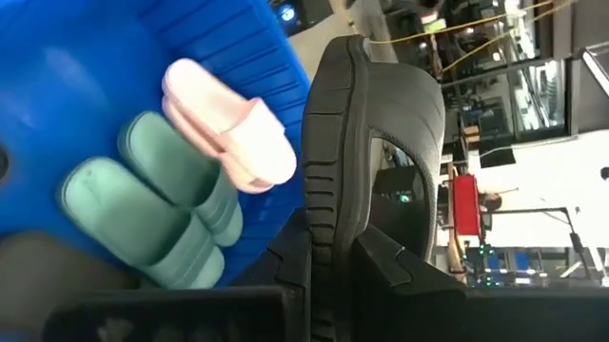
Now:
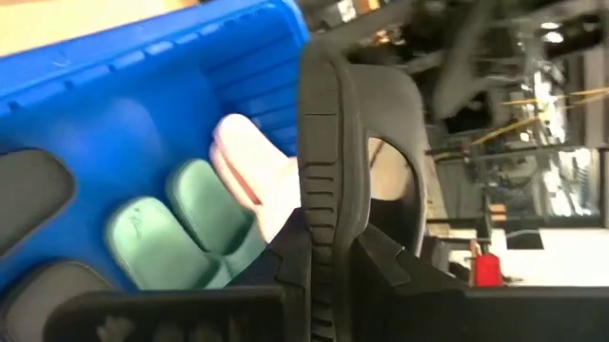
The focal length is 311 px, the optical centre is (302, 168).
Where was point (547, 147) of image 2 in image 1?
[517, 64]
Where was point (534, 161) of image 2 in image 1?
[505, 79]
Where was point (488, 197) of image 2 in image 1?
[463, 120]
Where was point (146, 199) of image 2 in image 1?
[98, 161]
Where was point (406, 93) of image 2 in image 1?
moved
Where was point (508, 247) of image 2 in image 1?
[482, 166]
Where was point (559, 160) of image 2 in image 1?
[529, 75]
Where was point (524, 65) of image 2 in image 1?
out of view
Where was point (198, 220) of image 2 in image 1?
[160, 177]
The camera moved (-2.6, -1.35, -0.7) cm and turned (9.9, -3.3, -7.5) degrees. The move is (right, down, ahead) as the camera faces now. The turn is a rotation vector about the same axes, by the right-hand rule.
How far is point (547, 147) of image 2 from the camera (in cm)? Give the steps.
Same point in image 1: (517, 64)
Lens distortion: small
With the camera's turn undone = (517, 64) rotated by (-9.9, 3.3, 7.5) degrees = (545, 148)
Disparity in x = 545 - 547 = -2 px, too small to triangulate
Estimated depth ≈ 414.7 cm
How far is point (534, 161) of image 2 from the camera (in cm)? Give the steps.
Same point in image 1: (505, 79)
Lens distortion: small
With the camera's turn undone = (505, 79) rotated by (-9.9, 3.3, 7.5) degrees = (532, 161)
Disparity in x = 532 - 534 = -2 px, too small to triangulate
Estimated depth ≈ 425.8 cm
